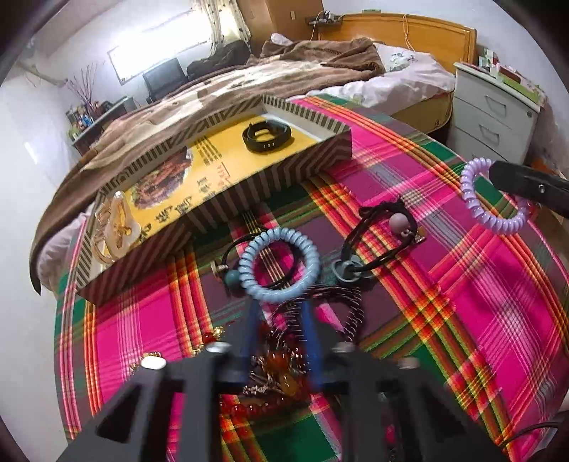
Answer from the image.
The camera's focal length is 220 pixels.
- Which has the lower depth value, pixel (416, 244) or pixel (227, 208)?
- pixel (416, 244)
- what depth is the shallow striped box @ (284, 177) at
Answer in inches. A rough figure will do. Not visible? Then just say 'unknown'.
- 7 inches
